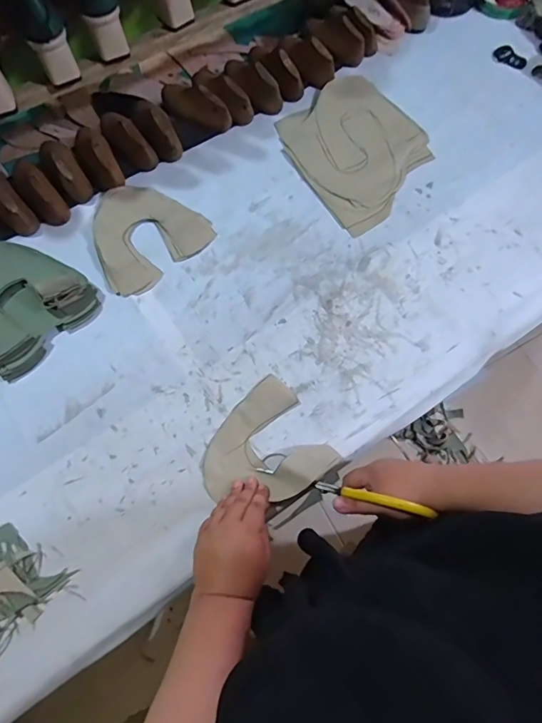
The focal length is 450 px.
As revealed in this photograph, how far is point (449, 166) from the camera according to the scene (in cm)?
72.6

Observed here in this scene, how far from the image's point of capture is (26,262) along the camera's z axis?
2.122ft

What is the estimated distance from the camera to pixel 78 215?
72.0 centimetres

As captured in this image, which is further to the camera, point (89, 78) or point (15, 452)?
point (89, 78)

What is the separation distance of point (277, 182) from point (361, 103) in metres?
0.215

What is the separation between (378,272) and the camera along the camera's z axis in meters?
0.670

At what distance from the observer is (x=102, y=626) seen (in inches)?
20.22

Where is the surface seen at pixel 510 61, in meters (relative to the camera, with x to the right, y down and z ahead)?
(0.442, -0.552, 0.823)

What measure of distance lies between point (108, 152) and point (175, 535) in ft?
1.924

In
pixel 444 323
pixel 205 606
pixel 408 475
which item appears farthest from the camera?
pixel 444 323

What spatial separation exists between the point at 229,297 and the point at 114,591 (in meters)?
0.409

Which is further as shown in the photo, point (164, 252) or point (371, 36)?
point (371, 36)

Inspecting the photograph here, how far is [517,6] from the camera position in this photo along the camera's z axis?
0.848 m

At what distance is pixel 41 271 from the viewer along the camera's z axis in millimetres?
648

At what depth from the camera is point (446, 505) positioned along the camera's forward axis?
1.556 feet

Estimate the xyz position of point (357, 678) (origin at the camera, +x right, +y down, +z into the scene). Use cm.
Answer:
(4.6, 16.9, 23.8)

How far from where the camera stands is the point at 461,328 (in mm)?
642

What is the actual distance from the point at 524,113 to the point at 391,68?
247 millimetres

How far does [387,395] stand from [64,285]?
46.6cm

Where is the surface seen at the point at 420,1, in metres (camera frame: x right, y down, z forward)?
(0.270, -0.651, 0.809)

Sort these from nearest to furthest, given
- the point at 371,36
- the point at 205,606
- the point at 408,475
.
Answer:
the point at 205,606
the point at 408,475
the point at 371,36

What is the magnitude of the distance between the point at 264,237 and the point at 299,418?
292 millimetres

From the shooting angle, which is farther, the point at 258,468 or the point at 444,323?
the point at 444,323
